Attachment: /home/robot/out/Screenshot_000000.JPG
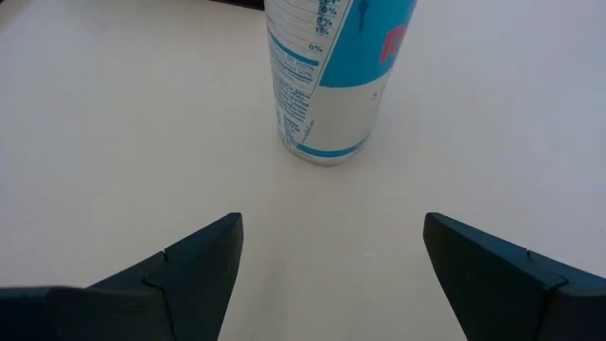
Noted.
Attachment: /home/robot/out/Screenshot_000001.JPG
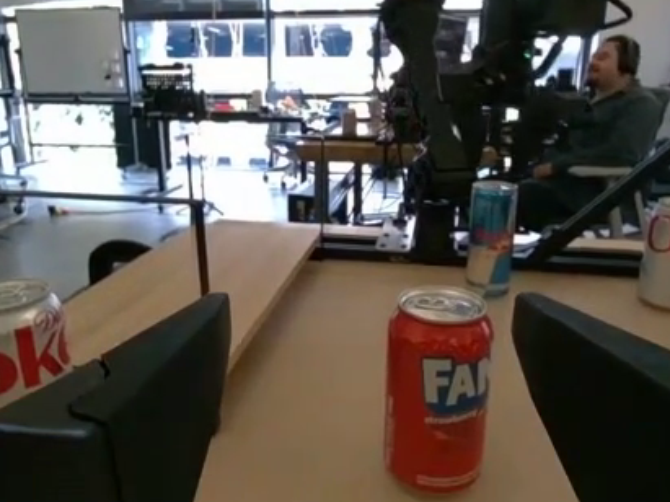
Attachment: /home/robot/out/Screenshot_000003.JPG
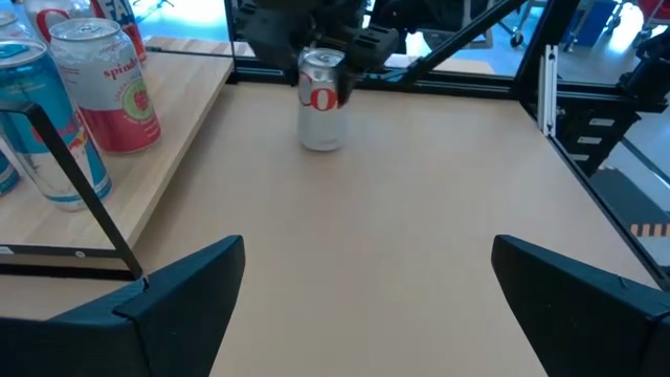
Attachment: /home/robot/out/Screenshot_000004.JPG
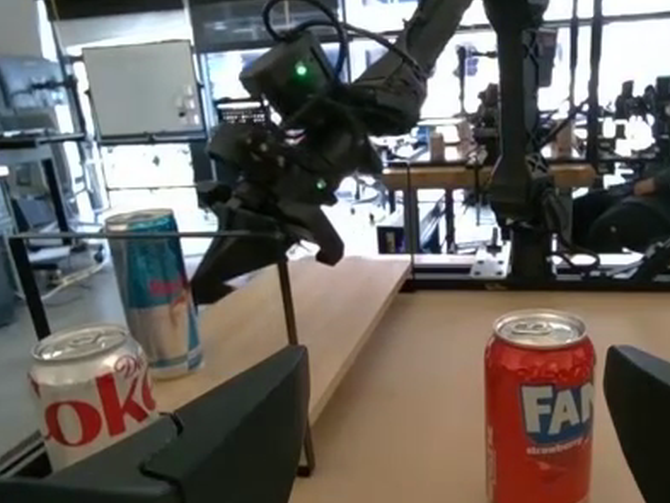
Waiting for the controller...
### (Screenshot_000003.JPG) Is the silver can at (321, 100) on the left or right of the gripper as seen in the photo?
left

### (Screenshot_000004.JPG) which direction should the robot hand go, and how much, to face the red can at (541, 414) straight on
6.4 cm right, then 12.4 cm down

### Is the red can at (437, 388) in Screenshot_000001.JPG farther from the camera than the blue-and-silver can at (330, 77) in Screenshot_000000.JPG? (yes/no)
yes

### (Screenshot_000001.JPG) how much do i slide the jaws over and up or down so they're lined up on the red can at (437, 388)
5.6 cm right, then 14.2 cm down

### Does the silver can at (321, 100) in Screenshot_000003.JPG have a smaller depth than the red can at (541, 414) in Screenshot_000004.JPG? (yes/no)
no

